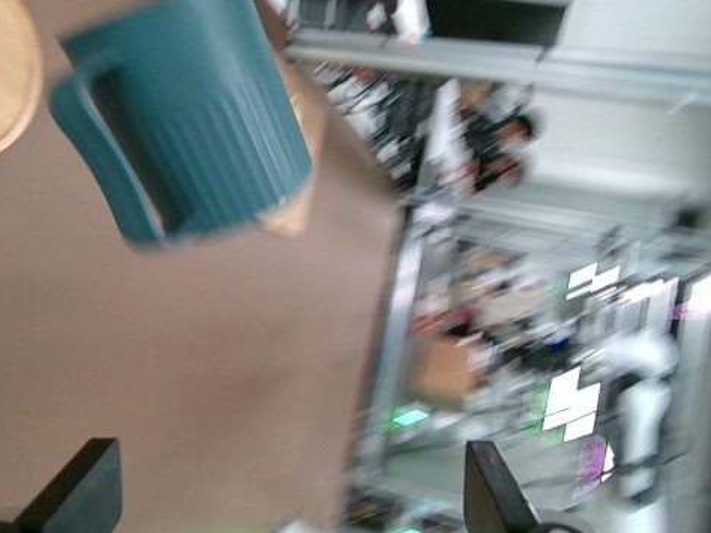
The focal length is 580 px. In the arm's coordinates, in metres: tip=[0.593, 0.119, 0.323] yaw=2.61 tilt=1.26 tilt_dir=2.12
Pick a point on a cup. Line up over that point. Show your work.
Cup: at (200, 119)
Going straight down, the gripper lands: left of the picture
Gap right in the picture ≈ 0.076 m
Gap up in the picture ≈ 0.064 m
Picture right, in the arm's axes = (cos(yaw), sin(yaw)) = (cos(2.61), sin(2.61)) = (-0.862, 0.507)
Picture up, in the arm's axes = (-sin(yaw), cos(yaw)) = (-0.507, -0.862)
Move = gap right × picture right + gap up × picture up = 0.076 × (-0.862, 0.507) + 0.064 × (-0.507, -0.862) = (-0.098, -0.017) m
Goal = tip + move = (0.593, 0.119) + (-0.098, -0.017) = (0.495, 0.102) m
Length of the move = √((-0.098)² + (-0.017)²) = 0.099 m
Lined up before moving (within 0.02 m)? 0.099 ≥ 0.02, so no
